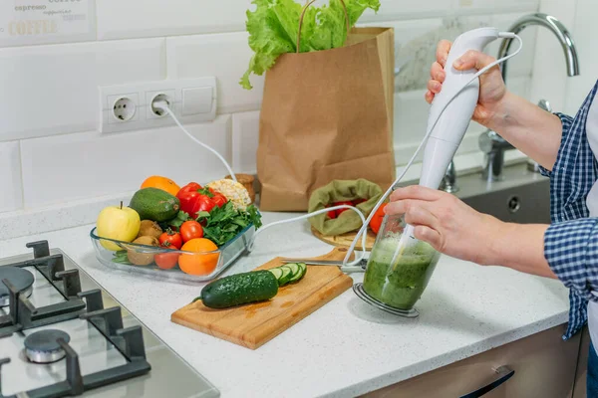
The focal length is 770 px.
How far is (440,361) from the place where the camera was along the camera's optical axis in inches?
42.4

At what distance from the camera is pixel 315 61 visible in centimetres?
146

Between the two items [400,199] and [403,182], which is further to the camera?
[403,182]

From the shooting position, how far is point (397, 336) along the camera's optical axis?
112 cm

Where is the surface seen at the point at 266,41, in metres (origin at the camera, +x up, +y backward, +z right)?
(0.30, -1.45, -0.06)

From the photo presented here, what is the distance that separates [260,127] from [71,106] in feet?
1.24

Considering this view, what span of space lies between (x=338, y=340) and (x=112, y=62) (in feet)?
2.28

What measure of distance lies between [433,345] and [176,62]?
76 cm

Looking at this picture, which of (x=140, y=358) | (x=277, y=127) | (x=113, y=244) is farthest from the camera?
(x=277, y=127)

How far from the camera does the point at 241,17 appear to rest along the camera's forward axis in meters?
1.57

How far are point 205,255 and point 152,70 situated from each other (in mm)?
448

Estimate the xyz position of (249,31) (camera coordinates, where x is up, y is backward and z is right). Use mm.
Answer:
(320, -1469, -94)

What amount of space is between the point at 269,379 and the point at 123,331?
0.20 meters

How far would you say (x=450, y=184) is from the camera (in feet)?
5.91

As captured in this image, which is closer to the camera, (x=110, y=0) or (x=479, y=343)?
(x=479, y=343)

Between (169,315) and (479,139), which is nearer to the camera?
(169,315)

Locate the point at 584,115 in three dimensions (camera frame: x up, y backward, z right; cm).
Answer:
(13, -118, 44)

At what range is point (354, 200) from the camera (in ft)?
5.02

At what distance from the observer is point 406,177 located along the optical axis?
5.92ft

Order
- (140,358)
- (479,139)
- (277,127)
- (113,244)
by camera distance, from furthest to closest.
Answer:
(479,139) → (277,127) → (113,244) → (140,358)

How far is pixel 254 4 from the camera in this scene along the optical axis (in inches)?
61.3

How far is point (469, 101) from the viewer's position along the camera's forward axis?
114 cm

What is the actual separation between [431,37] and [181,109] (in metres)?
0.67
